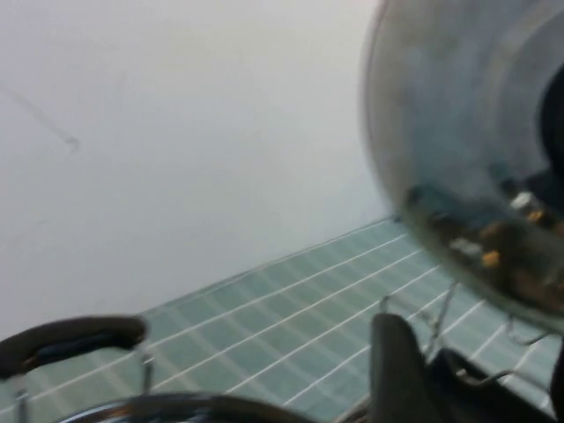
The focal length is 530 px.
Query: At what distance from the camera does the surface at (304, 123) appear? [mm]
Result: 592 millimetres
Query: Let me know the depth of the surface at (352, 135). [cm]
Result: 67.4 centimetres
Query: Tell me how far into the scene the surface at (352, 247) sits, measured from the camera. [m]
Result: 0.834 metres
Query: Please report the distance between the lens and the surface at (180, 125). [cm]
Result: 46.4 centimetres
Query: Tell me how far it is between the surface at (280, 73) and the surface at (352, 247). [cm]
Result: 37.7 centimetres
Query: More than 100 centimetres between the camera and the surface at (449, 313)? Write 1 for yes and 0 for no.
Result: 0
